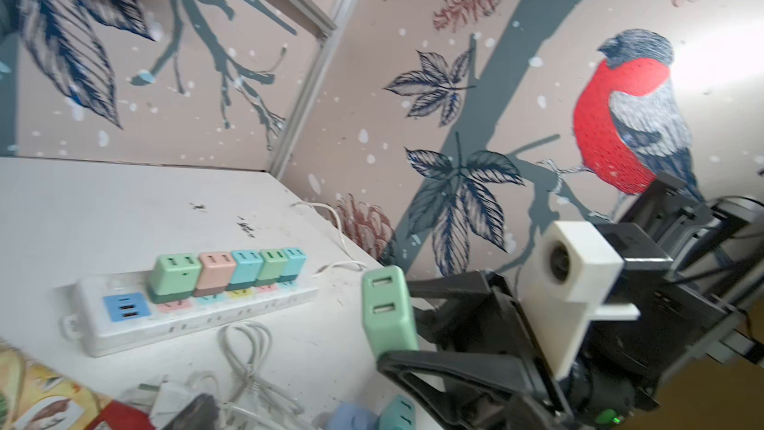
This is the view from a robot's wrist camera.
Prompt: Check which of the blue socket block at (249, 261) and the mint-green USB charger plug at (387, 315) is farther from the camera.
Response: blue socket block

Prompt: Looking at the picture, what's the actual width of the mint-green USB charger plug at (387, 315), in inches? A rough figure will do.
Response: 1

Prompt: Report the point-to-point distance between the mint-green USB charger plug at (387, 315) and the blue socket block at (249, 261). Use inches. A rough figure will do.
Response: 11

